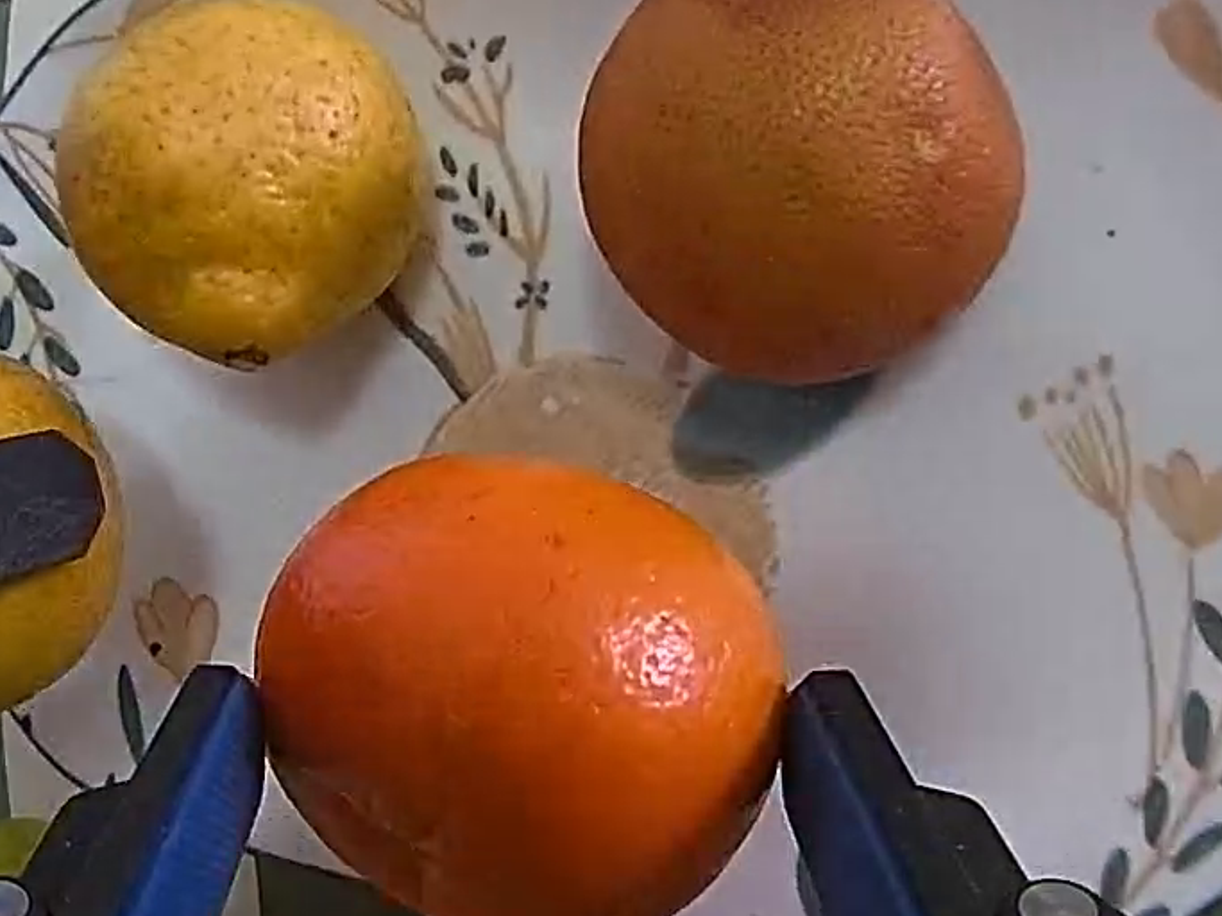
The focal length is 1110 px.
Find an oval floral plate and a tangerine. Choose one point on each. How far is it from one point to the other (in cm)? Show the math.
Oval floral plate: at (1137, 551), depth ≈ 13.5 cm
Tangerine: at (521, 680), depth ≈ 9.6 cm
Gap in the image plane ≈ 8.5 cm
Depth gap = 13.5 - 9.6 = 3.9 cm
Straight-line distance = √(gap in the image plane² + depth gap²) = √(8.5² + 3.9²) = 9.4 cm
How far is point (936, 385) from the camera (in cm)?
14.8
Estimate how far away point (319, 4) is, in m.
0.176
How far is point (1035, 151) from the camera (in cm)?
14.1
